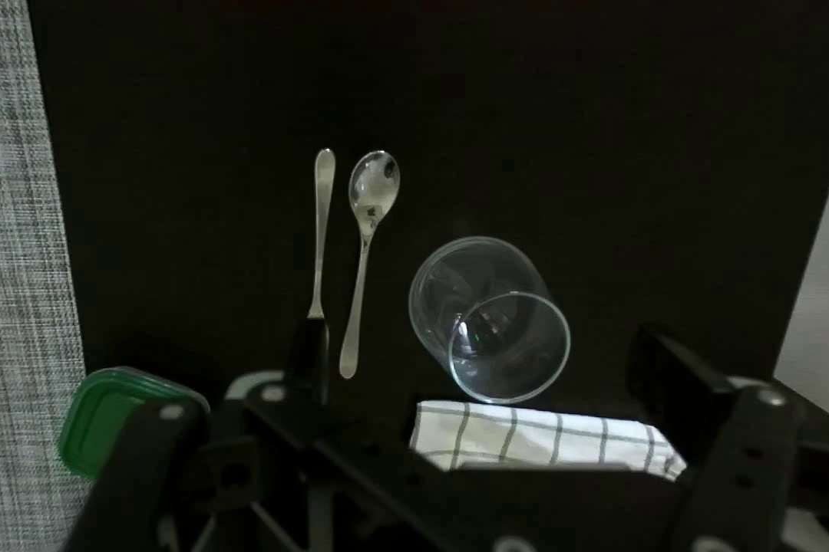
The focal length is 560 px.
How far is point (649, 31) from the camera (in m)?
0.365
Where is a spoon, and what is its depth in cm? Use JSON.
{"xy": [375, 179], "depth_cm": 36.2}
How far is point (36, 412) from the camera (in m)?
0.418
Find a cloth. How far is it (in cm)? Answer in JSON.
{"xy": [467, 434], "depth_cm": 45.1}
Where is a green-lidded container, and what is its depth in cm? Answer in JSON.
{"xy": [116, 389], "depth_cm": 38.3}
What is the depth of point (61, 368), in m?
0.409
